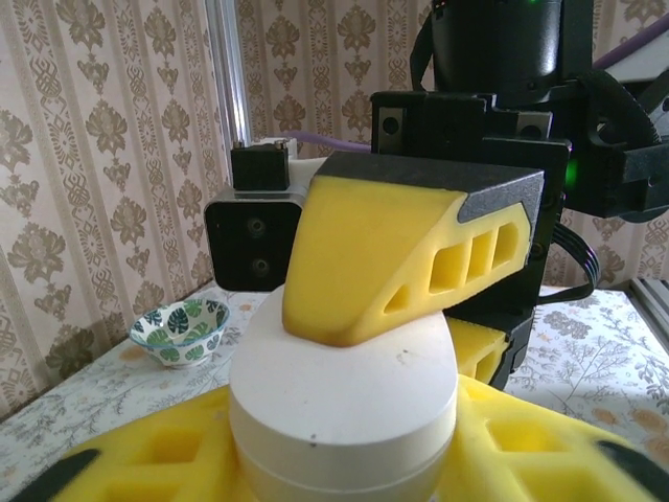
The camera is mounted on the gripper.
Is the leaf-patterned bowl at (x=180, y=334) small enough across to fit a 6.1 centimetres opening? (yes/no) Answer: no
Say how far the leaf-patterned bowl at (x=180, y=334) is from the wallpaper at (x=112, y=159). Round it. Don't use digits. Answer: twenty-seven centimetres
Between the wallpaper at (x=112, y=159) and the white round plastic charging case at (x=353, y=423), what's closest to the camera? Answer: the white round plastic charging case
